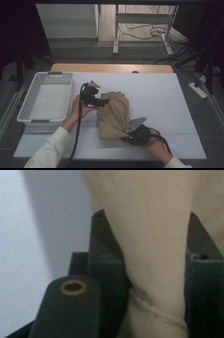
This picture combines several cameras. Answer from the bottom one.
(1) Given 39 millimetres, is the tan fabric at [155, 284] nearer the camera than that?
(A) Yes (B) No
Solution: (B) No
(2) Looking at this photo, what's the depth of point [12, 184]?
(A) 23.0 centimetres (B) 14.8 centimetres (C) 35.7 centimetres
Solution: (B) 14.8 centimetres
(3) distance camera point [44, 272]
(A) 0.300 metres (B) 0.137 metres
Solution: (B) 0.137 metres
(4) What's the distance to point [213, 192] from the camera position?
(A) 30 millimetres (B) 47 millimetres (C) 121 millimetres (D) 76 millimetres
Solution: (C) 121 millimetres
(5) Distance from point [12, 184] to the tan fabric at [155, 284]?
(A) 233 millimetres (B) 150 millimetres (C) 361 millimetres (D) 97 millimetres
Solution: (D) 97 millimetres
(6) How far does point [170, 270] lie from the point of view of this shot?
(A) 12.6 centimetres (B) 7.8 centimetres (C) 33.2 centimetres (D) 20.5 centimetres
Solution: (B) 7.8 centimetres
